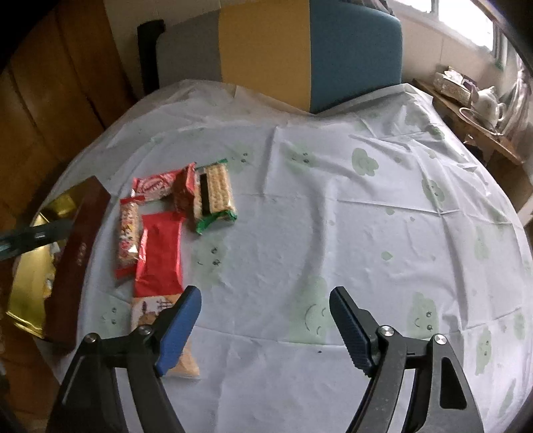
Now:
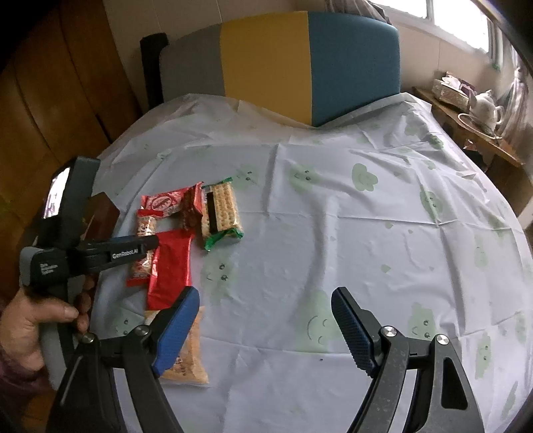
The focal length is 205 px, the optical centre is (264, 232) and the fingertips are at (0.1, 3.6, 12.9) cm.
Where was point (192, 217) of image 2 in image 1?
[184, 199]
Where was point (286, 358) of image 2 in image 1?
[281, 349]
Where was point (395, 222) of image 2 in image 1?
[396, 209]
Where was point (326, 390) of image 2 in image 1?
[324, 384]
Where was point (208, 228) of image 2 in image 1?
[200, 210]
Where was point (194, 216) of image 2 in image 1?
[185, 198]
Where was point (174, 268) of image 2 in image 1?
[163, 253]
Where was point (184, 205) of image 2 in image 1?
[175, 187]
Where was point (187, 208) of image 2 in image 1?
[179, 190]
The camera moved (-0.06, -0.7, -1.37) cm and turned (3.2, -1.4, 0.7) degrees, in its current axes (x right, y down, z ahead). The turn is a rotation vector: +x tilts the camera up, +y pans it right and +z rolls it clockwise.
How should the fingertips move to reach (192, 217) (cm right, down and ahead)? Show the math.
Match in image 1: (184, 199)
Lens distortion: small
With the camera's turn undone = (184, 199) rotated by (-3.2, 1.4, -0.7) degrees = (190, 212)
Disparity in y = 212 - 217 = -5 px, too small to triangulate
Depth ≈ 24.9 cm
Right of the camera ≈ -9.1 cm
Down from the camera ≈ -1.9 cm
Offset = (right, down, depth) - fingertips = (-9.1, -1.9, 24.9) - (0.1, 3.6, 12.9) = (-9.2, -5.5, 12.0) cm
If I closed now, would that point be between the fingertips? no
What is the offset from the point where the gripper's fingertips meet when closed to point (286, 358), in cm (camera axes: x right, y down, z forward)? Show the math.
Match in image 1: (281, 349)
Lens distortion: too large to triangulate
Depth ≈ 16.4 cm
Right of the camera ≈ 2.0 cm
Down from the camera ≈ 11.7 cm
Offset = (right, down, depth) - fingertips = (2.0, 11.7, 16.4) - (0.1, 3.6, 12.9) = (1.9, 8.1, 3.5) cm
If I closed now, would that point be between the fingertips? no
